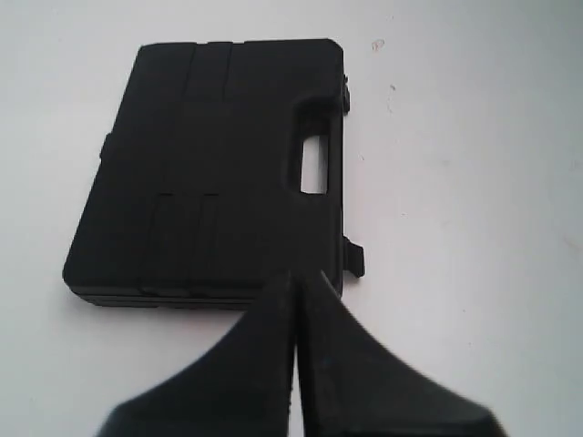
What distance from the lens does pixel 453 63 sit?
49.8cm

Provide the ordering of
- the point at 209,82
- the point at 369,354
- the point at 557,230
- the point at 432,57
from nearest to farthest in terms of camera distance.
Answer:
1. the point at 369,354
2. the point at 557,230
3. the point at 209,82
4. the point at 432,57

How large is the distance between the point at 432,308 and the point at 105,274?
25.5cm

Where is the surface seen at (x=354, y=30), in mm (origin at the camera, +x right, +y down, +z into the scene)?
(77, -203, 539)

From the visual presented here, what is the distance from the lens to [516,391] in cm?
32.7

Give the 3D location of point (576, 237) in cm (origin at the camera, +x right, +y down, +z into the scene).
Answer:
(24.3, 3.1, 38.6)

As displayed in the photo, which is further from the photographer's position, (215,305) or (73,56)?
(73,56)

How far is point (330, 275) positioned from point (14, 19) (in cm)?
56.0

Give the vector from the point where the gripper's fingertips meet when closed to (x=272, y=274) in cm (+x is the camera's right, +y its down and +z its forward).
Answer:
(-1.5, 2.1, 20.8)

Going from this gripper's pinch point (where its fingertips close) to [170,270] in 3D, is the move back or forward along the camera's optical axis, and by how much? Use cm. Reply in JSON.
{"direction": "forward", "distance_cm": 21.5}

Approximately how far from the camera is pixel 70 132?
491mm

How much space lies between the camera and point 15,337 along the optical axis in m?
0.375

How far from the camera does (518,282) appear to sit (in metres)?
0.370

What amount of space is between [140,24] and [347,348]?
0.591 m

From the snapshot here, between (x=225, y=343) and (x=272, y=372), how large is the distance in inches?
0.56

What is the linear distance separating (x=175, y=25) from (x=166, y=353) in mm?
403

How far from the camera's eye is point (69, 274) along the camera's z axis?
13.47 inches

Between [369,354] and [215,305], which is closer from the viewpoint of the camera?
[369,354]

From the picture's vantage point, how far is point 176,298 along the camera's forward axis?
0.345 meters

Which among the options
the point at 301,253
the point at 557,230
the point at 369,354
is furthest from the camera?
the point at 557,230

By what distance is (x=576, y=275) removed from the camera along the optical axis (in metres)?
0.368

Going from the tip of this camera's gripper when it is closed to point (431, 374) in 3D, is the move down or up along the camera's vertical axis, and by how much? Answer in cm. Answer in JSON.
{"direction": "down", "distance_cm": 9.6}

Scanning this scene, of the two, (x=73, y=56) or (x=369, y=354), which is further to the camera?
(x=73, y=56)

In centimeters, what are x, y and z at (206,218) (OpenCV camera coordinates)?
(-6.7, 1.5, 35.5)

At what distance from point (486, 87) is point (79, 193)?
1.415 ft

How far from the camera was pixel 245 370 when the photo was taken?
0.068 meters

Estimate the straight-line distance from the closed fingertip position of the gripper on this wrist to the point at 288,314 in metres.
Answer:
0.031
